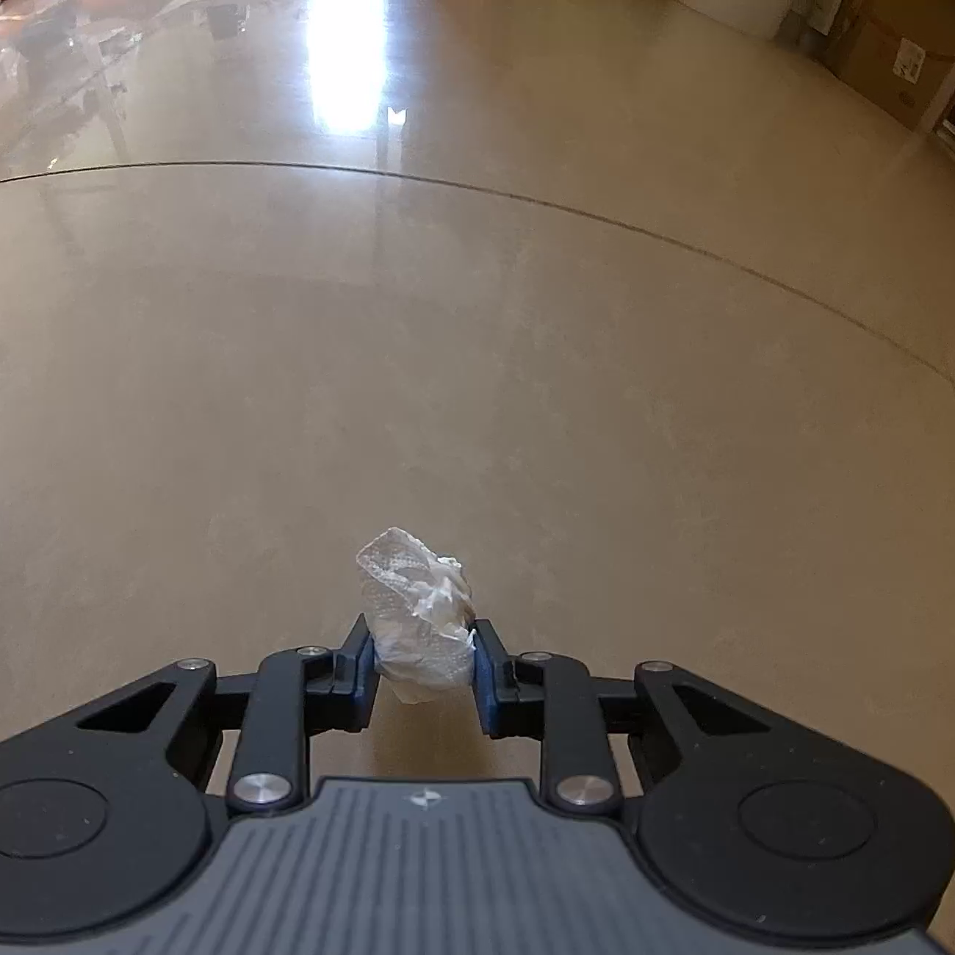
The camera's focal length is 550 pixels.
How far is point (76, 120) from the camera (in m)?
0.27
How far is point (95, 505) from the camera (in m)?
0.16
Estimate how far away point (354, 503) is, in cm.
17.2
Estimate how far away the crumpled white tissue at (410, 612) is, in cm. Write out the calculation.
Physical span ~ 2.2 cm
Edge pixels: (371, 621), (471, 600)
Span in pixels = sqrt((471 - 371)**2 + (621 - 600)**2) = 102 px
Depth = focal length * physical span / span in pixels = 550 * 2.2 / 102 = 11.9 cm
